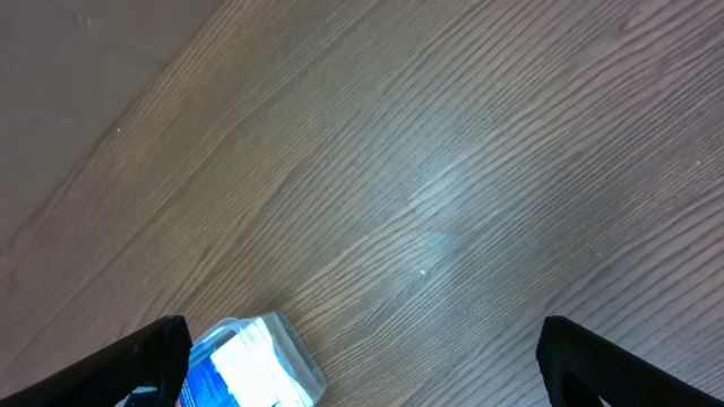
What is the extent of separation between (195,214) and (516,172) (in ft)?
1.322

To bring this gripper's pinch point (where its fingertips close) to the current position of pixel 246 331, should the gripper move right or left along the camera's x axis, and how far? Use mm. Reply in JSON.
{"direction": "left", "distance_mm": 125}

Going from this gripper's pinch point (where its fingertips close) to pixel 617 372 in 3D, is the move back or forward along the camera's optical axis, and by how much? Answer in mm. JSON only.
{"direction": "back", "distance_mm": 29}

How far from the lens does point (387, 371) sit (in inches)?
15.86

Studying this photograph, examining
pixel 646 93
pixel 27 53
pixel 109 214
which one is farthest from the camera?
pixel 109 214

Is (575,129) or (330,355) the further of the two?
(330,355)

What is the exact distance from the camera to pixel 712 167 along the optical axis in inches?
12.70

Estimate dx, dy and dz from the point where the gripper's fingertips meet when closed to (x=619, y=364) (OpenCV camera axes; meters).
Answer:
(0.047, -0.005, -0.029)

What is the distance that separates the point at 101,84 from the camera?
490mm

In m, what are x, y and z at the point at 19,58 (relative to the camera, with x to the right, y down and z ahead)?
(-0.381, -0.162, 0.409)

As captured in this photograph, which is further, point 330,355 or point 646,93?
point 330,355

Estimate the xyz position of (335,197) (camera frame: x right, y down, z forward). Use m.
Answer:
(-0.027, -0.006, 0.432)

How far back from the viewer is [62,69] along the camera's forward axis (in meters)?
0.446

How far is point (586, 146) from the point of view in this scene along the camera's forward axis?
1.162 ft

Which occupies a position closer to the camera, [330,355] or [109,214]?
[330,355]

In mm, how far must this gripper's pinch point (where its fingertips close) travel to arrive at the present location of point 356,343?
344

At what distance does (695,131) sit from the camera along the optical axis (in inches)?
12.91

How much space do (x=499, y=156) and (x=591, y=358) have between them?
0.331 metres

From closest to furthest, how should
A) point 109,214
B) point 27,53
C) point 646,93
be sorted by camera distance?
point 646,93 → point 27,53 → point 109,214

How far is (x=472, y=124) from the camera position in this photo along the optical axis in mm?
389

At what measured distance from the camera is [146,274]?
0.516 m

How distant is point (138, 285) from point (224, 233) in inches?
6.46

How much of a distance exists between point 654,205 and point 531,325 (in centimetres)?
15.9

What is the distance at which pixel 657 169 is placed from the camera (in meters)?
0.335

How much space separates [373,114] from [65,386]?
1.285 feet

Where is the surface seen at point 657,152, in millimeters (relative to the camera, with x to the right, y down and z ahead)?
(276, -46, 336)

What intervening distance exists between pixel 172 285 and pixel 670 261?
0.567 meters
